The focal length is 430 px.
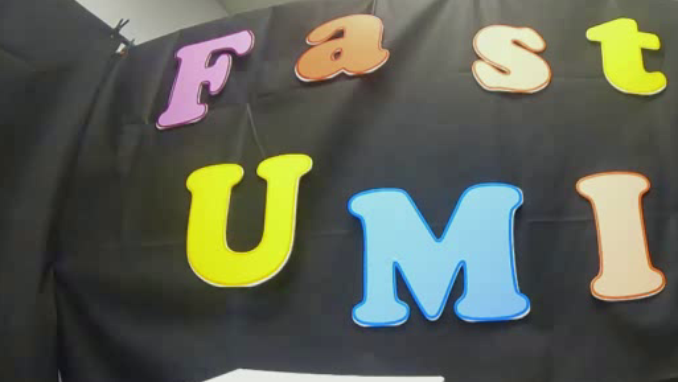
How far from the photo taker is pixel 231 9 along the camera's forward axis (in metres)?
2.554

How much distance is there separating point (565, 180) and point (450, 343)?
44.4cm

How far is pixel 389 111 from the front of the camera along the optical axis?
93.4 centimetres

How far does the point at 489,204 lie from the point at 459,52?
1.453 ft

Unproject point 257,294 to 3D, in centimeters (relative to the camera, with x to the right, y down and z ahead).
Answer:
(-18.4, 23.6, 87.5)

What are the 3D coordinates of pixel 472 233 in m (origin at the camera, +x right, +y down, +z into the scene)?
(0.260, 0.092, 0.791)

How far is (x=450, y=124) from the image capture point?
885 millimetres

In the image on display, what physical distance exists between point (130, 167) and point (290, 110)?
506 millimetres

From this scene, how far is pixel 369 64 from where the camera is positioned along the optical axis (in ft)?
3.267

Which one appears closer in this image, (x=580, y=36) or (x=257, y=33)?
(x=580, y=36)

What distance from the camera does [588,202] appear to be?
0.740 metres

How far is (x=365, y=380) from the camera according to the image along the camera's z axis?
671mm

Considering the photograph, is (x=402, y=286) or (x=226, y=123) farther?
(x=226, y=123)

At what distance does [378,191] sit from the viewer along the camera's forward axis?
0.875m

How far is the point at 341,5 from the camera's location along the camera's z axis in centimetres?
110.9

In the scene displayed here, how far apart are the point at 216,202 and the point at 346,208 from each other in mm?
320

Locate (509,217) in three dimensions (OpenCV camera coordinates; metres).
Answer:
(0.333, 0.055, 0.780)

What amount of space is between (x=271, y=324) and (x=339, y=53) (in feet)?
2.420

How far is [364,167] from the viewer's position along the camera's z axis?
2.959ft

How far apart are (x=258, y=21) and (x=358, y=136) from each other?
590 millimetres

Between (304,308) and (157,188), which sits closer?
(304,308)
